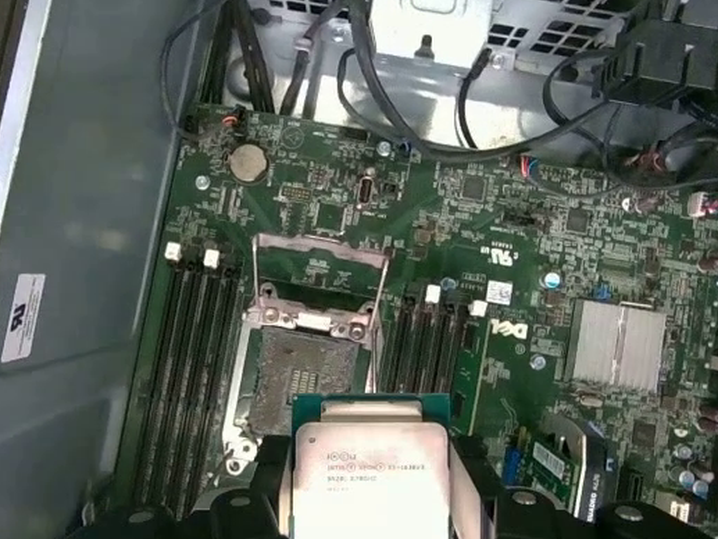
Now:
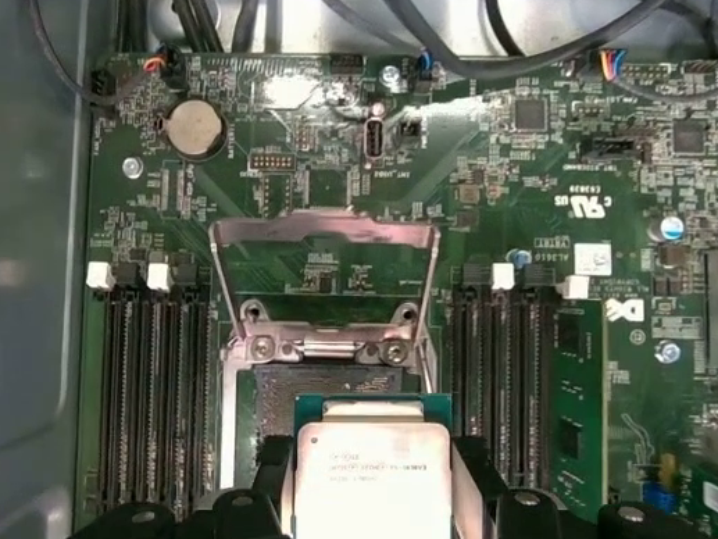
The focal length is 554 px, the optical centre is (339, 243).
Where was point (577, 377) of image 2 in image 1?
[468, 365]
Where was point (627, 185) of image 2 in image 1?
[530, 247]
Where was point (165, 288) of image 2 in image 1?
[214, 266]
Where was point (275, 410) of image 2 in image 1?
[272, 358]
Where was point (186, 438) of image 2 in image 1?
[210, 367]
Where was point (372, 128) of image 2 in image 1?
[365, 183]
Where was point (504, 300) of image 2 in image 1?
[434, 310]
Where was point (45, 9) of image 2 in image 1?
[167, 76]
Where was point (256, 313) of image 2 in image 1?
[269, 292]
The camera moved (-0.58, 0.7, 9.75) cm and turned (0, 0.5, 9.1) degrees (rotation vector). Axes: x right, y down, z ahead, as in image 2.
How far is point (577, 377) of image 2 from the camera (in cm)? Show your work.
Match in image 1: (468, 365)
Lens distortion: small
Without the rotation = (468, 365) rotated by (0, -0.5, -9.1) degrees = (481, 343)
Shift in x = 481 − 577 = -96 px
Pixels from centre = 481 − 339 = 142 px
Depth = (focal length × move right − pixels from centre × move ahead) ÷ shift = (554 × (-0.58) − 142 × 9.75) ÷ (-96) = (-321.32 − 1384.5) ÷ (-96) = -1705.82 ÷ (-96) = 17.8 cm
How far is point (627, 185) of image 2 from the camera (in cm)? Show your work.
Match in image 1: (530, 247)
Lens distortion: small
Without the rotation = (530, 247) rotated by (0, -0.5, -9.1) degrees = (523, 217)
Shift in x = 523 − 627 = -104 px
Pixels from centre = 523 − 339 = 184 px
Depth = (focal length × move right − pixels from centre × move ahead) ÷ shift = (554 × (-0.58) − 184 × 9.75) ÷ (-104) = (-321.32 − 1794) ÷ (-104) = -2115.32 ÷ (-104) = 20.3 cm
